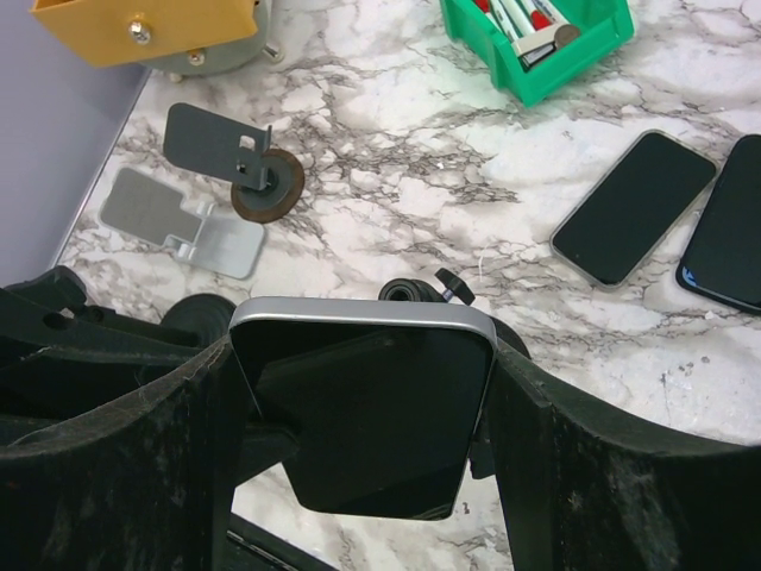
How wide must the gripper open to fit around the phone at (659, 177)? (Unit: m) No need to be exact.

Width-wise, the phone at (659, 177) comes in at 0.07 m.

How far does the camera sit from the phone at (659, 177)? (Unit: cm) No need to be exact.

The estimated depth of the phone at (659, 177) from the camera is 41 cm.

